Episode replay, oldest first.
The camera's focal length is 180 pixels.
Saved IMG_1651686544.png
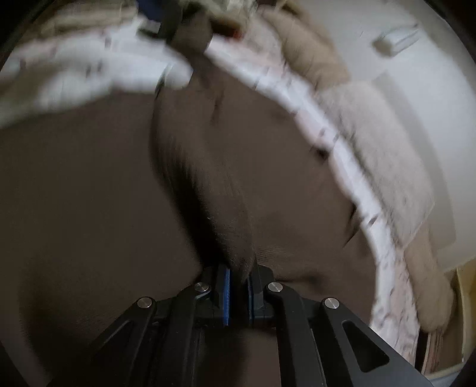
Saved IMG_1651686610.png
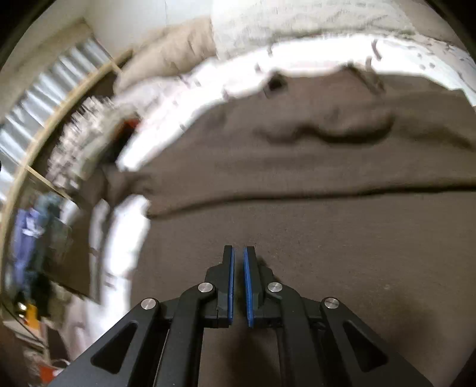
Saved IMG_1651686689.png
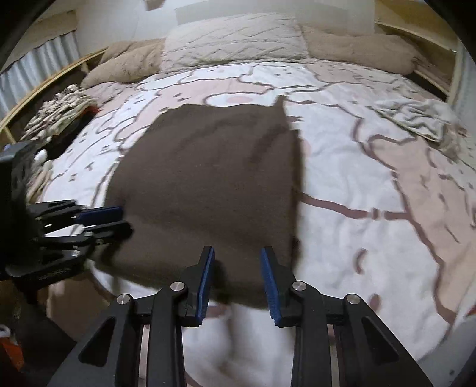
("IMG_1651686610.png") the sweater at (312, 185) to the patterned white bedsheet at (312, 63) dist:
28 cm
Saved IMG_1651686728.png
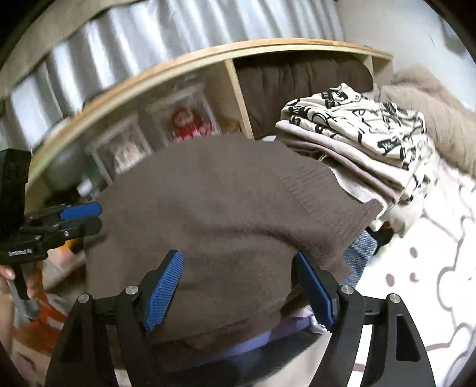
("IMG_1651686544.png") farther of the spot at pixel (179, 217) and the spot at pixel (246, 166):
the spot at pixel (246, 166)
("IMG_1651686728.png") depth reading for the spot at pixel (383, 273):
20 cm
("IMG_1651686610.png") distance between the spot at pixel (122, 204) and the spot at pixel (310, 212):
32 cm
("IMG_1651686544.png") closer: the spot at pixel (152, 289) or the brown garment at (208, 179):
the spot at pixel (152, 289)
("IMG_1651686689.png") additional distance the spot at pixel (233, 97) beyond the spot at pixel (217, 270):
22 cm
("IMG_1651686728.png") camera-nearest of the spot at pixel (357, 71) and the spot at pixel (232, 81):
the spot at pixel (232, 81)
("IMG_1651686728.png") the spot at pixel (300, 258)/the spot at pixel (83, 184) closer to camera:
the spot at pixel (300, 258)
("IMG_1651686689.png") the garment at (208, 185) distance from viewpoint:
16 cm
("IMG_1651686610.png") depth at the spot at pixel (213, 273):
9 cm
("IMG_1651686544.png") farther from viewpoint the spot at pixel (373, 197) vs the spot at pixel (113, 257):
the spot at pixel (373, 197)
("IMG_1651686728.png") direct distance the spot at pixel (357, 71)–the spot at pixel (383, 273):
56 cm
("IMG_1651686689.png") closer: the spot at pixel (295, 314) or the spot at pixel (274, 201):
the spot at pixel (295, 314)
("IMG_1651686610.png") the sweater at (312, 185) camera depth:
13 cm
